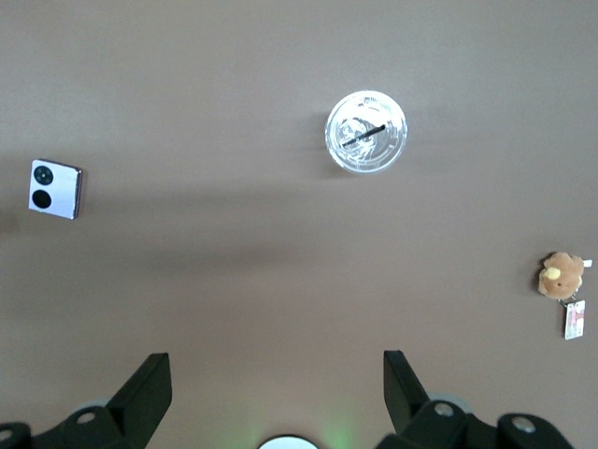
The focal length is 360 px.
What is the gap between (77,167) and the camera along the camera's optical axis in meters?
0.587

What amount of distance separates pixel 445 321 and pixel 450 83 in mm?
394

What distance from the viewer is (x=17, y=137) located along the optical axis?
22.90 inches

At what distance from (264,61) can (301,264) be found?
32.7 centimetres

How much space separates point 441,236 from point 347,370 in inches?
11.65

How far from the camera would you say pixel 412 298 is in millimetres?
626

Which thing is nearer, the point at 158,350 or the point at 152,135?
the point at 152,135

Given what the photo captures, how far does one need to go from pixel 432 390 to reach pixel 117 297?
1.961 feet

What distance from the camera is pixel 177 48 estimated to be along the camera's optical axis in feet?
1.788

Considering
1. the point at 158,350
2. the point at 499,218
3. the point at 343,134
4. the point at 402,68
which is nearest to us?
the point at 343,134

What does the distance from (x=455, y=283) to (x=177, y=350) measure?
0.511m

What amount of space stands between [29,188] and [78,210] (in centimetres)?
8.8

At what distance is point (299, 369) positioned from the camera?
66.3cm

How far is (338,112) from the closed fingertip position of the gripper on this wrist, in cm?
33.7

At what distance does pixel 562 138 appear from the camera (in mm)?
558

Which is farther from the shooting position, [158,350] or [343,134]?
[158,350]

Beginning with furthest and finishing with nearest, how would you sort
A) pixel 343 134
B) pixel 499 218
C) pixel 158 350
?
pixel 158 350 > pixel 499 218 > pixel 343 134

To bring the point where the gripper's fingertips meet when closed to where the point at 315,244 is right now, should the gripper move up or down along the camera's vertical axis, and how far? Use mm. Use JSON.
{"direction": "up", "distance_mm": 29}

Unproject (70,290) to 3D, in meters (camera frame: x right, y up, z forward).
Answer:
(-0.412, -0.115, 0.640)

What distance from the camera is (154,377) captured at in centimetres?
13.2

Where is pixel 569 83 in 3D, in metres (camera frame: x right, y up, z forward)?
(0.404, 0.214, 0.540)

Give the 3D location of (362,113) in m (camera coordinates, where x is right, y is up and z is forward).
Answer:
(0.073, 0.135, 0.434)

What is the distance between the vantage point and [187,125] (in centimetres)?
57.0

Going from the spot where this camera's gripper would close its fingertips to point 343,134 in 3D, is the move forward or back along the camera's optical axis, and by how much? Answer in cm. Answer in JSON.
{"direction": "forward", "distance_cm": 27.8}

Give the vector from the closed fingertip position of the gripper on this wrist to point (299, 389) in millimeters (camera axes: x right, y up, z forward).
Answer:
(7, -245, 509)

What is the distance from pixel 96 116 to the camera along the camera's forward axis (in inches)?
22.47

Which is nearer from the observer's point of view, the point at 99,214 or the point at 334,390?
the point at 99,214
